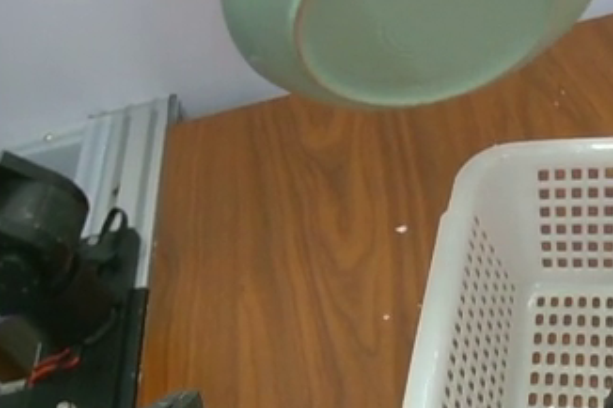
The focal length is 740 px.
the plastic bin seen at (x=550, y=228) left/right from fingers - right 0.098m
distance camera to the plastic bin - 0.506m
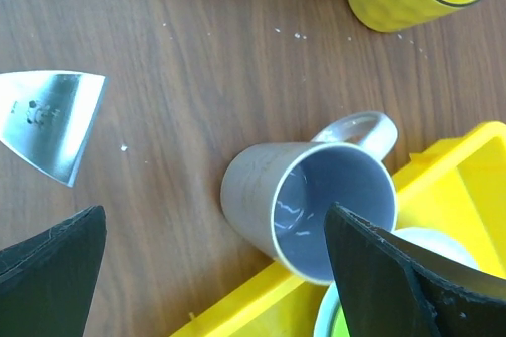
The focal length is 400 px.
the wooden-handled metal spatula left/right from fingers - left 0.132m
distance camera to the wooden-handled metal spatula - 0.298m
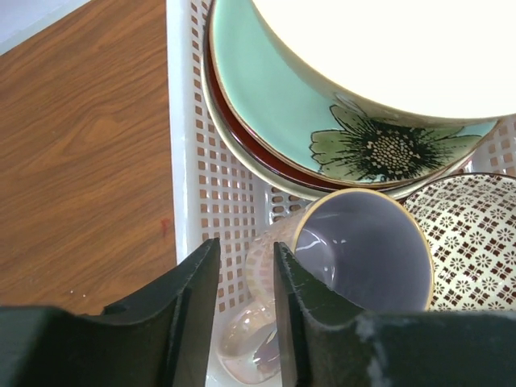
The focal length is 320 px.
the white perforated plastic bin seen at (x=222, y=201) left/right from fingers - left 0.023m
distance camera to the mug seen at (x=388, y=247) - 0.191m
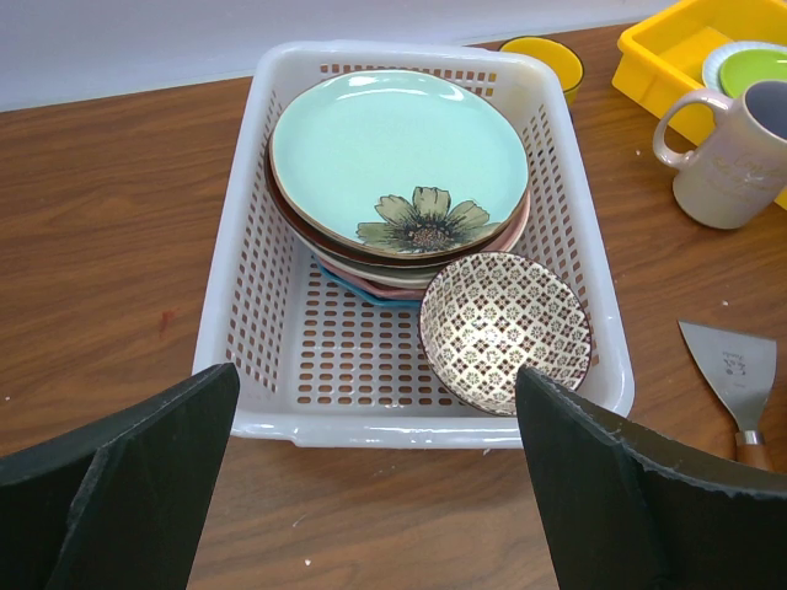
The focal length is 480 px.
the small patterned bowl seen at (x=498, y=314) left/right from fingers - right 0.084m
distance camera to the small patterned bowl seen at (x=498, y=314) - 0.367m
